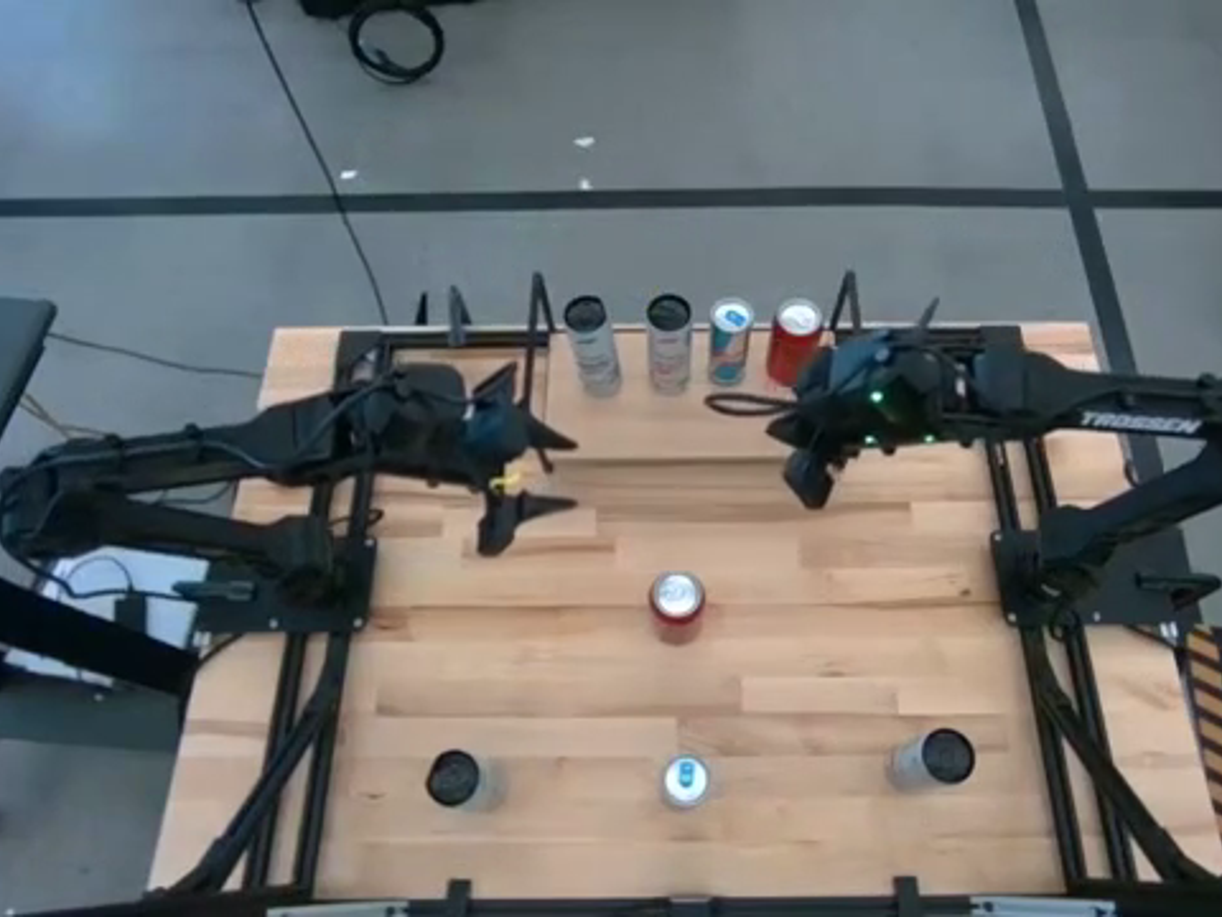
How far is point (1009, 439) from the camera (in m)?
0.670
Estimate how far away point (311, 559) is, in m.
0.905
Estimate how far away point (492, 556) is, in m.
0.781
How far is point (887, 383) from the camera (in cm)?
65.7
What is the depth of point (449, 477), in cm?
76.8
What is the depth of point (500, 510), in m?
0.754
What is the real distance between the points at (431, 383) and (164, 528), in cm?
33.4
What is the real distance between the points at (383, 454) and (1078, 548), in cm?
72.7
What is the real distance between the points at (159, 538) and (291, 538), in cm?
13.4
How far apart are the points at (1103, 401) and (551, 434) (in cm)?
51.0
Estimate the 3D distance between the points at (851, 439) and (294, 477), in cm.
50.7
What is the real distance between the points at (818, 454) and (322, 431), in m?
0.442
